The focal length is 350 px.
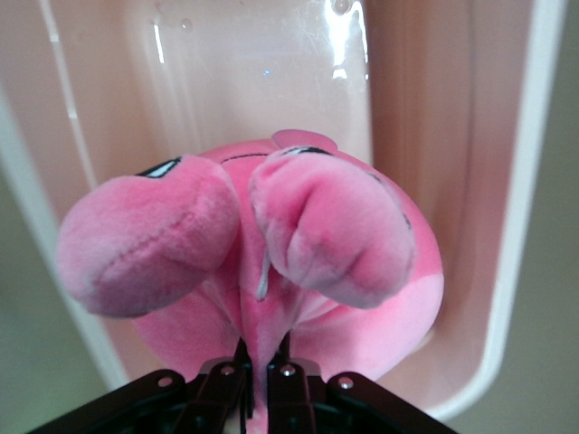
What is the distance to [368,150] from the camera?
30.7 cm

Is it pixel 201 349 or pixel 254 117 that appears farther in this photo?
pixel 254 117

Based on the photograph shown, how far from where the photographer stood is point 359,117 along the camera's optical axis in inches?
11.62

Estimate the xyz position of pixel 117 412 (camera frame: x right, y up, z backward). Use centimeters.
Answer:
(-4.9, -5.4, -9.7)

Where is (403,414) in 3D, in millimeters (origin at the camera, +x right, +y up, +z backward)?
(31, -54, -96)

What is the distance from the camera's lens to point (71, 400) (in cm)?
39.5

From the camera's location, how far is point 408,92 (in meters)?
0.287

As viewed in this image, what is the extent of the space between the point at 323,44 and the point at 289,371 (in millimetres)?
243

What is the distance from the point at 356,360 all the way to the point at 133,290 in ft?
0.338

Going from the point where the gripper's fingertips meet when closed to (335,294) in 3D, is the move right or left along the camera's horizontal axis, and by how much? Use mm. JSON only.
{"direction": "right", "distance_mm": 26}

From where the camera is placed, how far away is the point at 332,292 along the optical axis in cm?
12.6

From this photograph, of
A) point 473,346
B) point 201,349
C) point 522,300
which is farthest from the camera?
point 522,300

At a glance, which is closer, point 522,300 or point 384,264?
point 384,264

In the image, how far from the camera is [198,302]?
15.4 cm

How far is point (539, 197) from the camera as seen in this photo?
33.4 centimetres

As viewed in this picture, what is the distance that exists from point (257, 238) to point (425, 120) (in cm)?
21.8

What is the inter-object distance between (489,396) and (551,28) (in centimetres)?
41.6

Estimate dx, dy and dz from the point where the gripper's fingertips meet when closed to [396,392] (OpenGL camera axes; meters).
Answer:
(0.084, -0.062, -0.079)

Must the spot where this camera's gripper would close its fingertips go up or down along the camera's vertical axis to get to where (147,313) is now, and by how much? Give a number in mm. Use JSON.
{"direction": "up", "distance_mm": 27}

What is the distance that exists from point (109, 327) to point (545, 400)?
53.1 centimetres

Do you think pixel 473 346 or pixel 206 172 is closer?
pixel 206 172

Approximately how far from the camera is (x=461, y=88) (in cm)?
26.2

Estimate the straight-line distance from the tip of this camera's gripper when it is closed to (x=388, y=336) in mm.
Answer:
57

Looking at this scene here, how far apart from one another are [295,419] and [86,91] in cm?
28.7

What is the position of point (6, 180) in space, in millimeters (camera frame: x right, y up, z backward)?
(-239, 32, -291)

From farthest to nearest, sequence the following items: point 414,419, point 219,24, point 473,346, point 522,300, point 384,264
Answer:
point 522,300 > point 219,24 > point 473,346 > point 384,264 > point 414,419

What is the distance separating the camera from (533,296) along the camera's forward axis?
1.255ft
